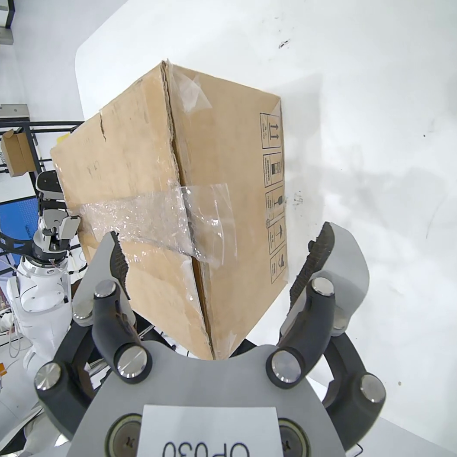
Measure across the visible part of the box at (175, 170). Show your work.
Real size ≈ 27.8 cm
Edge pixels: (110, 101), (283, 286)
Apparent size = √((283 - 110)² + (286 - 101)²) = 253 px
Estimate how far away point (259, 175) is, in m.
0.21
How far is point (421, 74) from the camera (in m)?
0.14
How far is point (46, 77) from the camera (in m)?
2.35
